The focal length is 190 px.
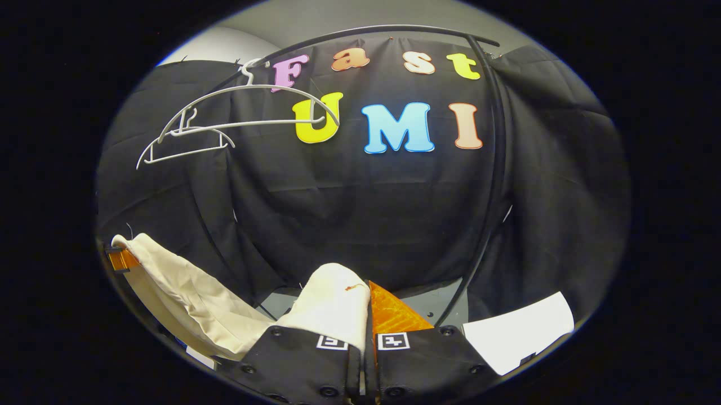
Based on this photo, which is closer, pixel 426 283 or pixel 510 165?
pixel 510 165

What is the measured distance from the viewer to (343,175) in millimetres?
883

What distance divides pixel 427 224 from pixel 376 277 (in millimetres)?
511

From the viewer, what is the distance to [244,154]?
2.959 ft

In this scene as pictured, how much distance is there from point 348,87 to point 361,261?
113.0cm

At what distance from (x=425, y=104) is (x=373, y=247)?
0.93 metres

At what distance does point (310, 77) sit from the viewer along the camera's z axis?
2.429ft

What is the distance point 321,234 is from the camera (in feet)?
3.27

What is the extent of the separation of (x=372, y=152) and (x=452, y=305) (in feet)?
2.57

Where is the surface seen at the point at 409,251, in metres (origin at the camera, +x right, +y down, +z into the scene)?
(0.273, 0.300, 0.999)

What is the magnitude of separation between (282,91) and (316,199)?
31.21 inches

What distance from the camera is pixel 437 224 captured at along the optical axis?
92.9 cm

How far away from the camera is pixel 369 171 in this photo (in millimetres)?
865

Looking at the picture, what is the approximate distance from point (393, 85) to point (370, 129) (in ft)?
1.06

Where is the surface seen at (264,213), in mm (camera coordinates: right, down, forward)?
(-610, 47, 993)

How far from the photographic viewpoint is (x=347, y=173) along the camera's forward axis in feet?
2.88

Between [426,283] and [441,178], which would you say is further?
[426,283]

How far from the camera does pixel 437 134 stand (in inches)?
30.23

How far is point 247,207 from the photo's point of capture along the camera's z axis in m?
0.97

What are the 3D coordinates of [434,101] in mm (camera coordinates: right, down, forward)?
(367, -612, 712)
